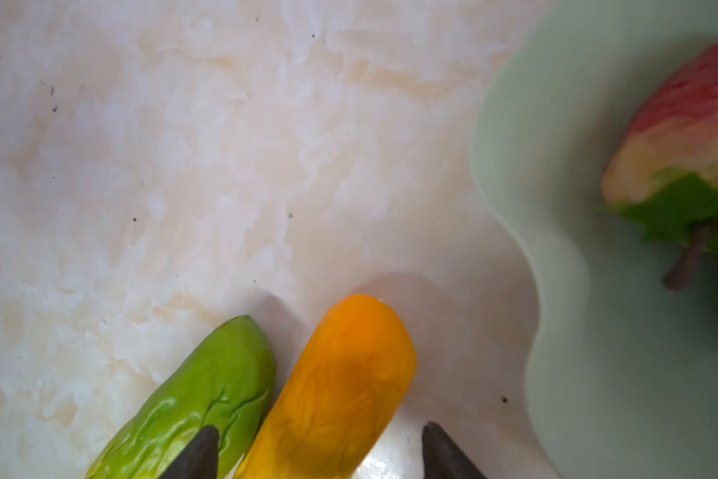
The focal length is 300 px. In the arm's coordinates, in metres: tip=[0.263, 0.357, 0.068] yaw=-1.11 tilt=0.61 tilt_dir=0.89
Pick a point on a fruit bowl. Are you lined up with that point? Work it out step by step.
Fruit bowl: at (674, 428)
Spot straight below the gripper: (325, 422)
Error right in the picture ≈ 0.102 m
Error up in the picture ≈ 0.006 m
Picture right, in the arm's axes = (cos(yaw), sin(yaw)) = (cos(-1.11), sin(-1.11)) = (0.445, -0.896)
Picture up, in the arm's axes = (-sin(yaw), cos(yaw)) = (0.896, 0.445)
Move = error right × picture right + error up × picture up = 0.102 × (0.445, -0.896) + 0.006 × (0.896, 0.445) = (0.051, -0.089) m
Target = tip + move = (0.263, 0.357) + (0.051, -0.089) = (0.314, 0.268) m
Length of the move = √(0.051² + (-0.089)²) = 0.103 m
Lined up (within 0.02 m)? 0.103 ≥ 0.02, so no
